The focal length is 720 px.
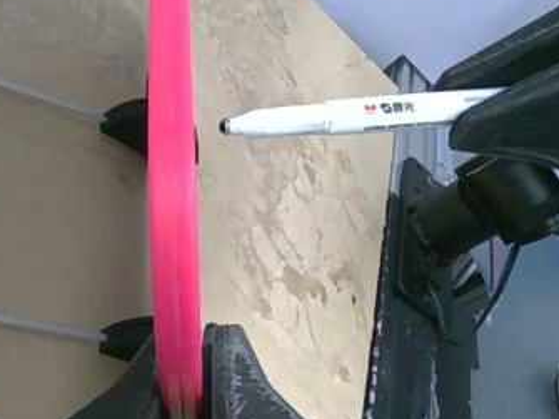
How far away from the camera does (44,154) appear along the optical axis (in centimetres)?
41.9

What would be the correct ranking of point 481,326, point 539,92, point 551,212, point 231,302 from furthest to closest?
point 481,326
point 551,212
point 231,302
point 539,92

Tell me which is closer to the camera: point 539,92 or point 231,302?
point 539,92

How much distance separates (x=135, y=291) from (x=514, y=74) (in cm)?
27.1

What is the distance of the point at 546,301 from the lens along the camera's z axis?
2.768ft

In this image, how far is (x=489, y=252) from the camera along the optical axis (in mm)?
789

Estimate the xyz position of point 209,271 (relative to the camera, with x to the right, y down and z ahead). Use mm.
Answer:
(-47, 41, 470)

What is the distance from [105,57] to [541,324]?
21.91 inches

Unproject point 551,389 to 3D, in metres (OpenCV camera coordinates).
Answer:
(0.275, 0.183, 0.737)

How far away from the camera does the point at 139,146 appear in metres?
0.478

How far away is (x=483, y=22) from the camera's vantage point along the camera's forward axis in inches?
34.01

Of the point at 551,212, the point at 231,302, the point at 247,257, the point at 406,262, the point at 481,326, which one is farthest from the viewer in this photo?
the point at 481,326

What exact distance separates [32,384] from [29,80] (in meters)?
0.196

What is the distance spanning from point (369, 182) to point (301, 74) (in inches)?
4.96

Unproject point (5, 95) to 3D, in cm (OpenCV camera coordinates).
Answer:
(-16.4, -6.8, 42.0)

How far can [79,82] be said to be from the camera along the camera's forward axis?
473mm

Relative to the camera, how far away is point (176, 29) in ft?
0.333

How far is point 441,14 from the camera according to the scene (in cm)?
86.3

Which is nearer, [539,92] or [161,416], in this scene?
[161,416]

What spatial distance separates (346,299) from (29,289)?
0.895 ft

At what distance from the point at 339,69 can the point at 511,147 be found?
0.573 metres

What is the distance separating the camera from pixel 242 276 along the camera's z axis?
49.2 centimetres
